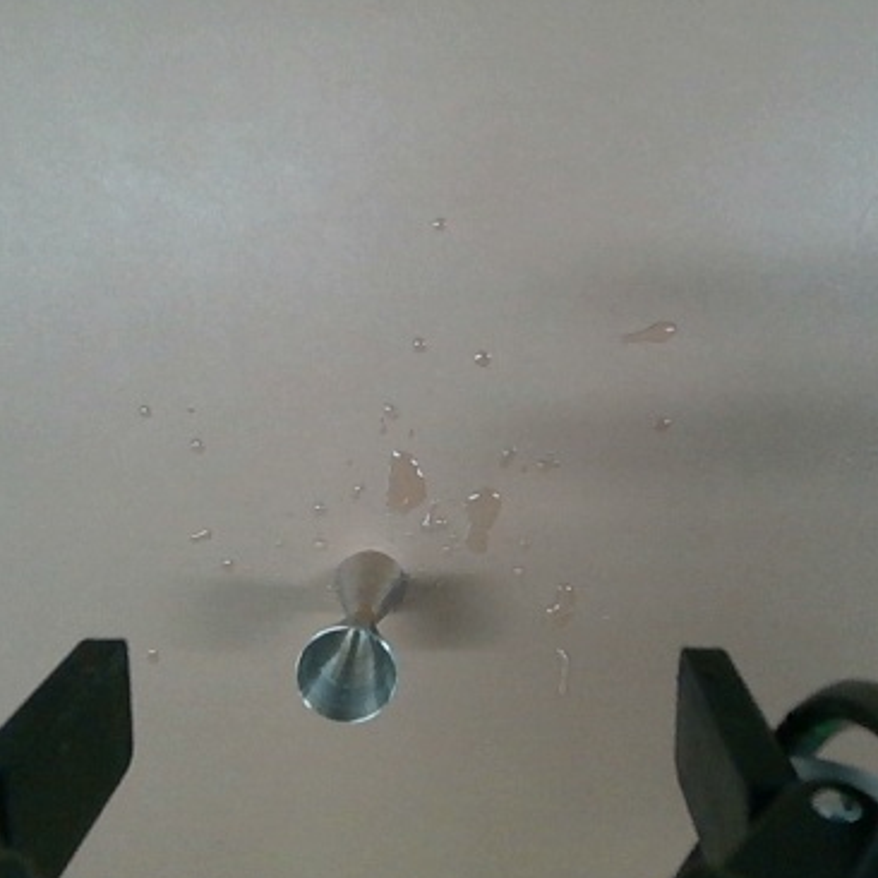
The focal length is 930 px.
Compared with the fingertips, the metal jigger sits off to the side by 4.7 cm to the left.
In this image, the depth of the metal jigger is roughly 45.6 cm.
